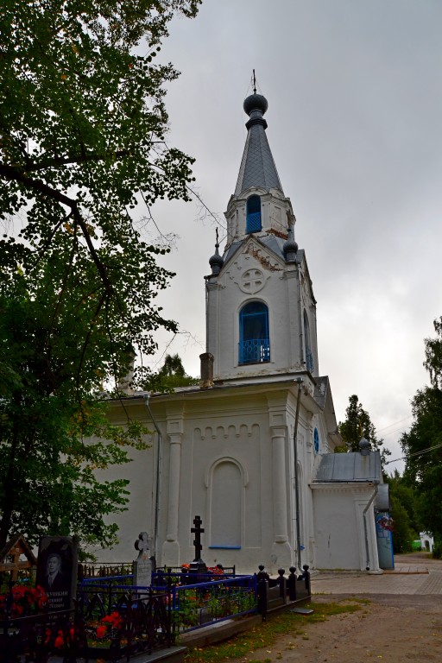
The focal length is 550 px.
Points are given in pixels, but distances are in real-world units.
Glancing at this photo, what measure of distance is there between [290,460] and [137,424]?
6.11 m

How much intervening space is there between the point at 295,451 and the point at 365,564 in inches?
193

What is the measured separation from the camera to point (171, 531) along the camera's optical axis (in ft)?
57.5

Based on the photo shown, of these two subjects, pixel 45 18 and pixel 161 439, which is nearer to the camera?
pixel 45 18

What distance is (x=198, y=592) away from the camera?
29.9 ft

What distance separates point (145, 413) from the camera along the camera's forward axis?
19.5 metres

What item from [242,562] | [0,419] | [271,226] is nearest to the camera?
[0,419]

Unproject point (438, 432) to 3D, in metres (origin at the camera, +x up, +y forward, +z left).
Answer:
(-5.61, 30.52, -12.15)

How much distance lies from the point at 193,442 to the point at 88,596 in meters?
10.5

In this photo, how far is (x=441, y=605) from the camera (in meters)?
11.2

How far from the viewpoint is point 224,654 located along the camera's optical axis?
278 inches

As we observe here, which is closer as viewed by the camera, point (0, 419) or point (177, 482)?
point (0, 419)

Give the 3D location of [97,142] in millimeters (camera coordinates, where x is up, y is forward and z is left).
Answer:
(2593, 7488, 1683)

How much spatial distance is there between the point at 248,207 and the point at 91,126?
16.6 metres

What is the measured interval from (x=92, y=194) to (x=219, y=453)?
11425 mm

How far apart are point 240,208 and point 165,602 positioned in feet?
62.4

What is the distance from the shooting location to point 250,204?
77.8 feet

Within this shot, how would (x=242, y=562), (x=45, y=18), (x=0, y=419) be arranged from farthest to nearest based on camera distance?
(x=242, y=562)
(x=0, y=419)
(x=45, y=18)

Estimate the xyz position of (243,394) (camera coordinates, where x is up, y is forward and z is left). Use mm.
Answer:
(-2089, 18016, -725)

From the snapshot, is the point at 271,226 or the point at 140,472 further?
the point at 271,226

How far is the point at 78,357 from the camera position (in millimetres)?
11445

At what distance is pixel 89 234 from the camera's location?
9297mm

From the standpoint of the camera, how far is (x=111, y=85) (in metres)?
7.95
